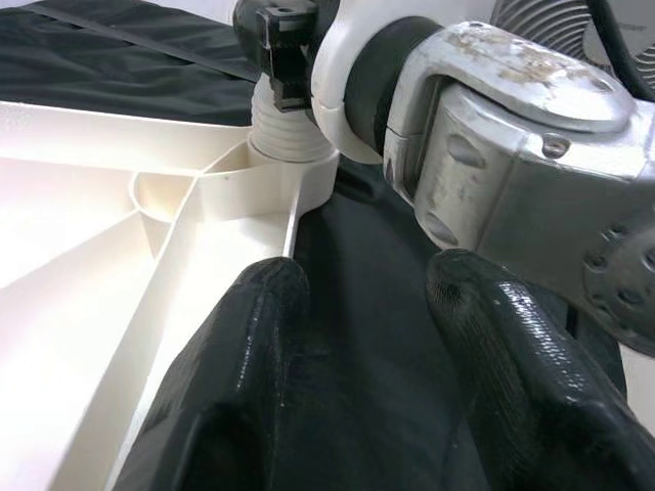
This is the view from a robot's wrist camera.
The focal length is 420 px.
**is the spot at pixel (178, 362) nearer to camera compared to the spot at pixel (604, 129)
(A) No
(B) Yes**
B

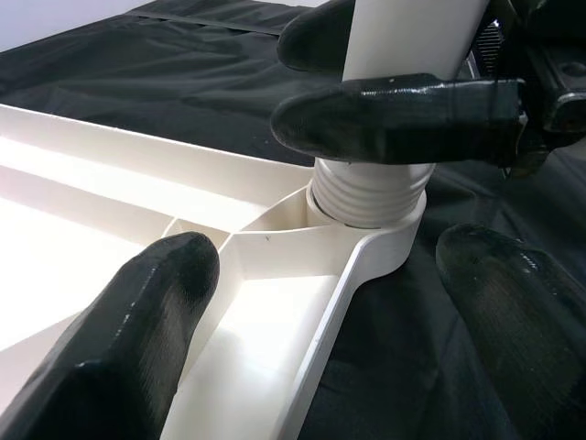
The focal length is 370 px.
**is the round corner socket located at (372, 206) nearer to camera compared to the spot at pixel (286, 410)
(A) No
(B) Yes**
A

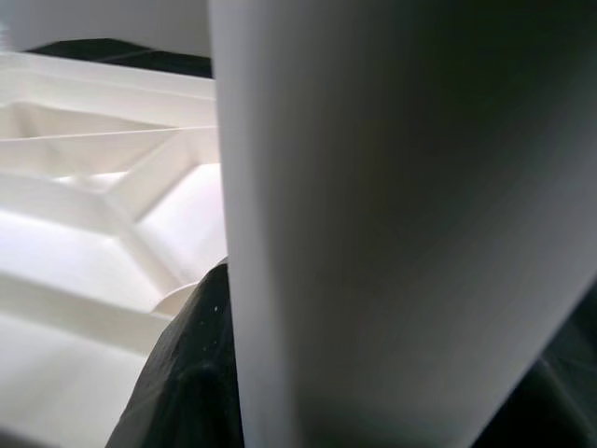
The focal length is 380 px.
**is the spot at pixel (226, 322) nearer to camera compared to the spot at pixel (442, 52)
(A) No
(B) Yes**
A

